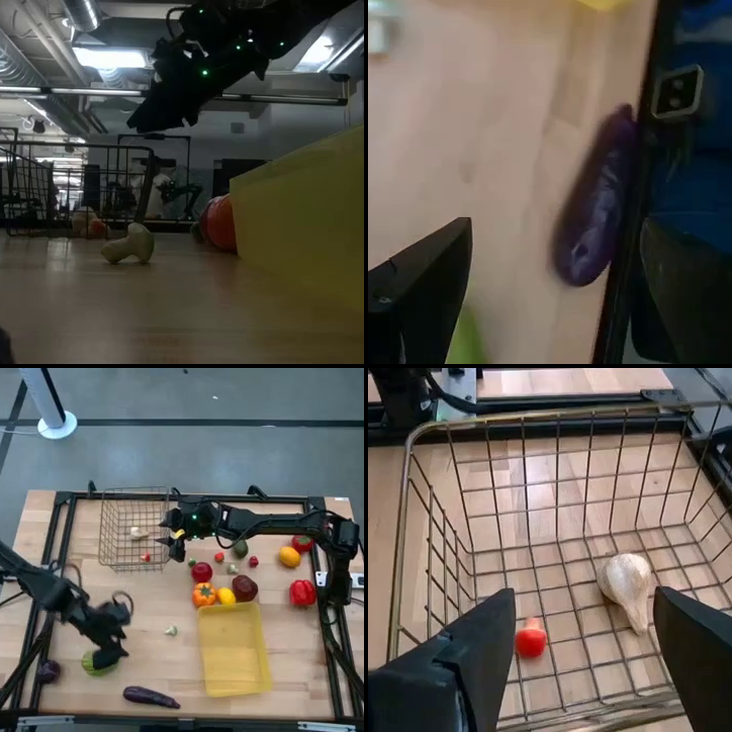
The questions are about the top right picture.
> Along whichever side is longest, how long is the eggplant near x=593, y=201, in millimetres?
161 mm
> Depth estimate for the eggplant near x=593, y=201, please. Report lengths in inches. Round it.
11 in
